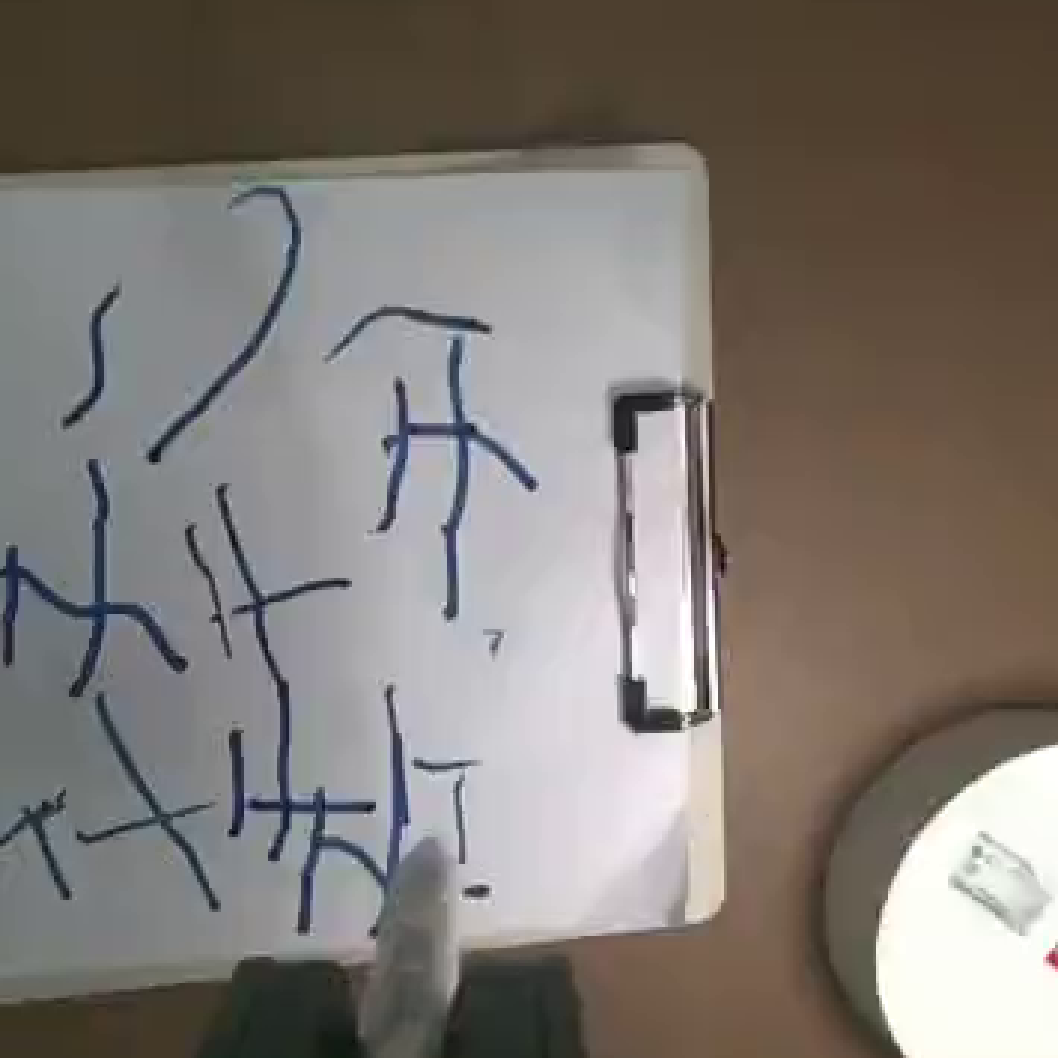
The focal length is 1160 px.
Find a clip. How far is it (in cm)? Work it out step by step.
Location: (660, 564)
Edges: (662, 384), (675, 730)
Apparent size = √((675 − 662)² + (730 − 384)²) = 346 px
Physical size ≈ 9.7 cm
Depth = focal length × physical size ÷ apparent size = 1160 × 9.7 ÷ 346 = 32.5 cm
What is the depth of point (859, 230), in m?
0.317
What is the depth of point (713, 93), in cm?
30.5
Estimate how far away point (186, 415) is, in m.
0.301
